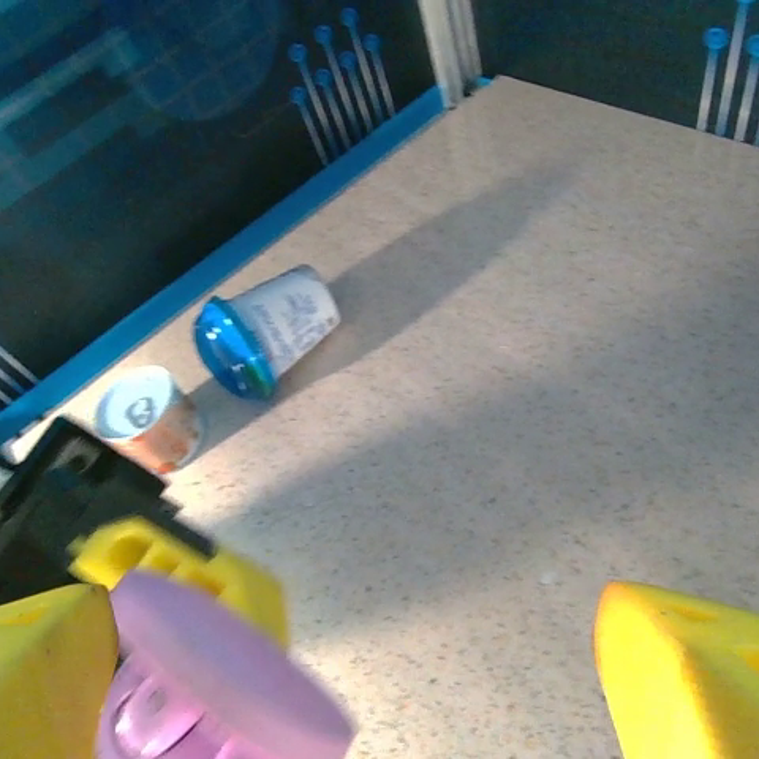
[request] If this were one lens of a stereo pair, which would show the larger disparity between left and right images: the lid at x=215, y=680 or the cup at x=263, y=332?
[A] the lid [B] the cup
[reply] A
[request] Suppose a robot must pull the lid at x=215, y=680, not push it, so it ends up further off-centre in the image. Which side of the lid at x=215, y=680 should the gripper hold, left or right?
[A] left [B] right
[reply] A
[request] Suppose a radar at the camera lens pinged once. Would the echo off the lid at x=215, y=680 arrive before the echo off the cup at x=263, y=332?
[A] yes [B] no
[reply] A
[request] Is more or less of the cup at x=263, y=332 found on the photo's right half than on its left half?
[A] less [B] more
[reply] A
